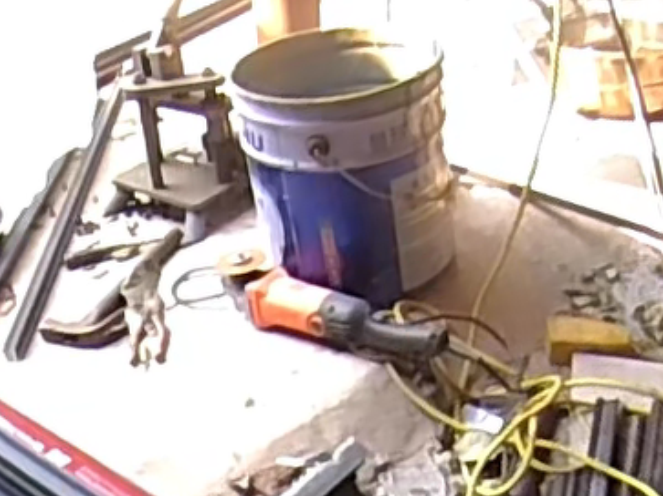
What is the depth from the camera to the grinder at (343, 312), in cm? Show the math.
Opposite edges: (218, 264), (442, 353)
Actual span across the line of sight ≈ 30.8 cm
Span in the image = √((442 - 218)² + (353 - 264)²) = 241 px
Focal length ≈ 1030 px
Distance = focal length × actual span / span in the image = 1030 × 30.8 / 241 = 131.6 cm
